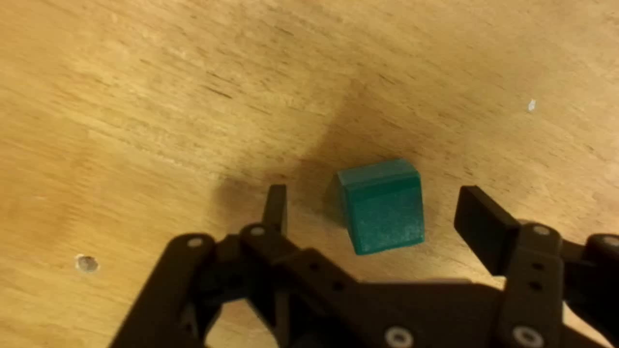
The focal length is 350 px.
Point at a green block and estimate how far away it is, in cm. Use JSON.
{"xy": [387, 212], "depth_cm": 15.5}
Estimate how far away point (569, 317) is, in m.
0.215
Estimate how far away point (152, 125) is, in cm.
15.8
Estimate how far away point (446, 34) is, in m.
0.152
